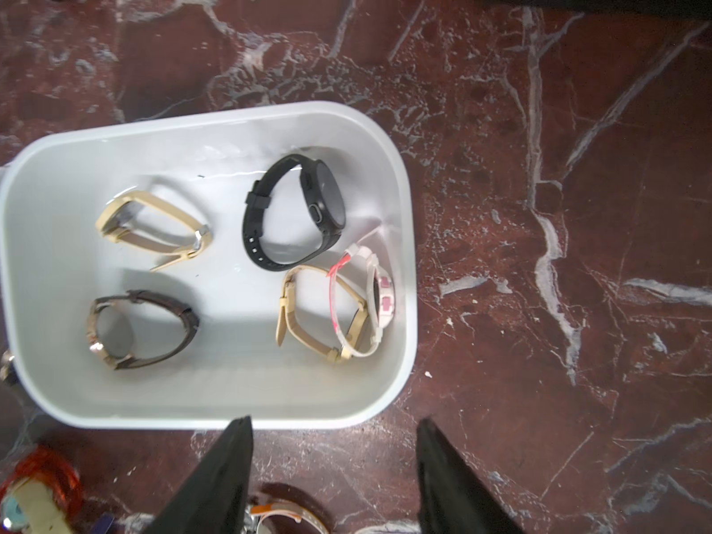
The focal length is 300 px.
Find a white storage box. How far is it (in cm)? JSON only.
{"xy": [206, 416], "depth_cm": 17.4}
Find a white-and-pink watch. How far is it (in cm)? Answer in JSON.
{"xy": [382, 296], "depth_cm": 18.2}
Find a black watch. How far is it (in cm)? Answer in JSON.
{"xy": [293, 212], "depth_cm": 22.2}
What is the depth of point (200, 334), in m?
0.238
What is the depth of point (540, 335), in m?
0.213
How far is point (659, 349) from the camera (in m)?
0.204
